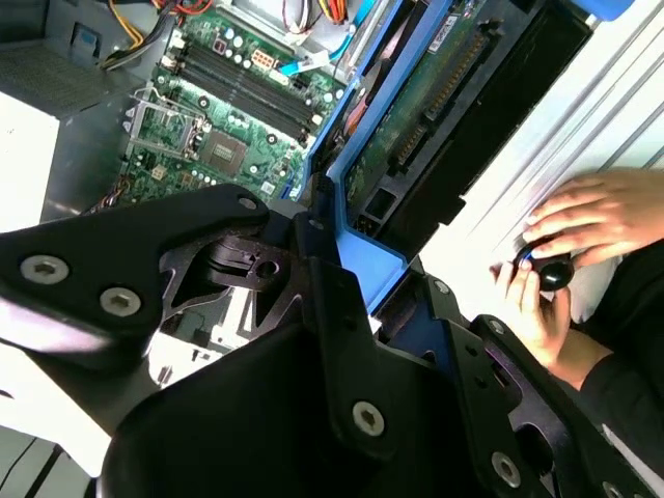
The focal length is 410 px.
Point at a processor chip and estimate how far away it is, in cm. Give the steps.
Pixel: (222, 153)
Edges: (206, 144), (241, 161)
Apparent size = √((241 - 206)² + (161 - 144)²) = 39 px
Physical size ≈ 3.9 cm
Depth = focal length · physical size / apparent size = 410 · 3.9 / 39 = 41.0 cm
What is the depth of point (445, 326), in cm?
10.7
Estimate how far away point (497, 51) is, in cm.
10.7
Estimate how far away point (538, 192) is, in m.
0.469
